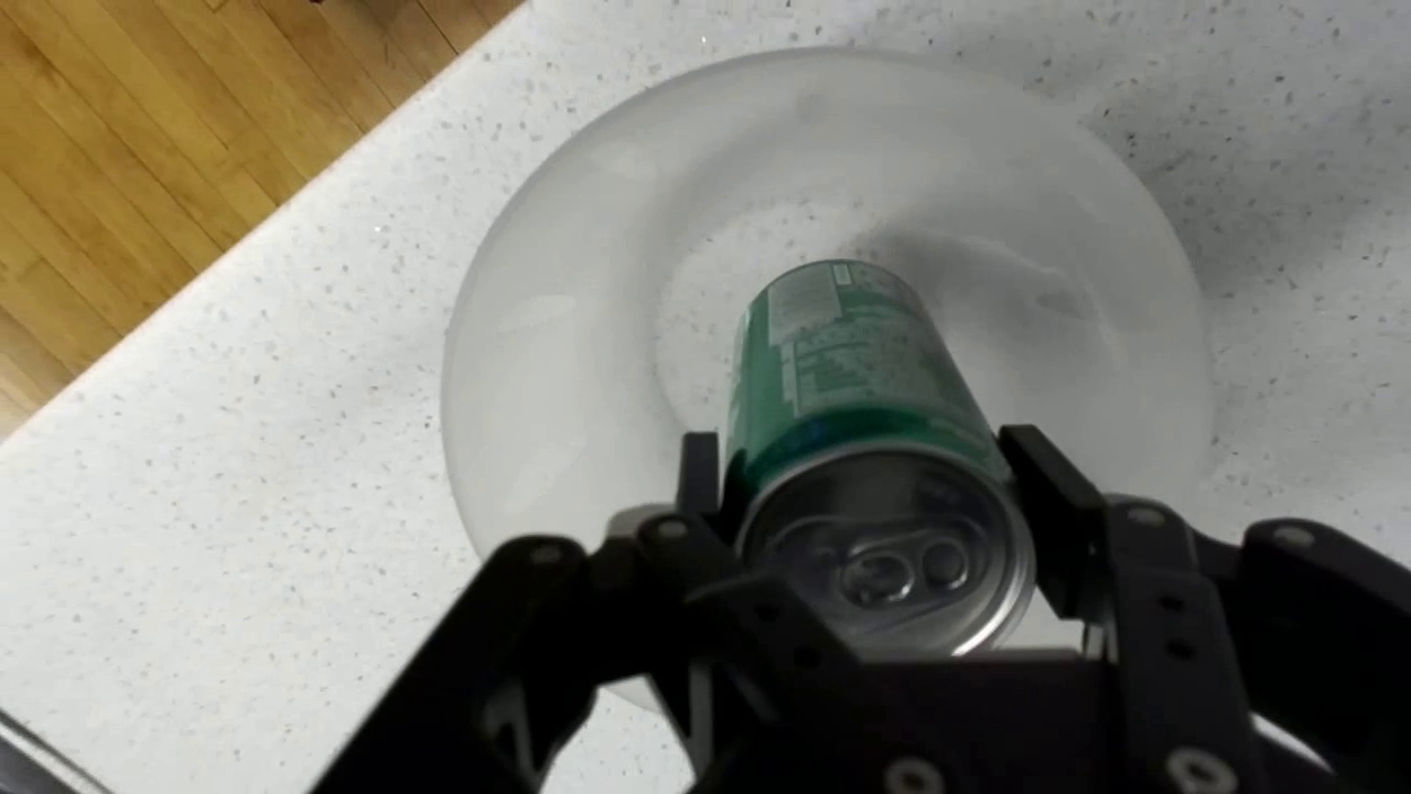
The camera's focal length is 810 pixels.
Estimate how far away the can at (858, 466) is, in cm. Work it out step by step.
Real span ≈ 4.8 cm
Endpoints: (736, 504), (988, 427)
Span in the image = sqrt((988 - 736)^2 + (504 - 427)^2) = 264 px
Depth = focal length * real span / span in the image = 810 * 4.8 / 264 = 14.7 cm
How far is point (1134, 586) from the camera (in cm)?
10.2
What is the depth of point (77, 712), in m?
0.373
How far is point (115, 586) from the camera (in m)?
0.344
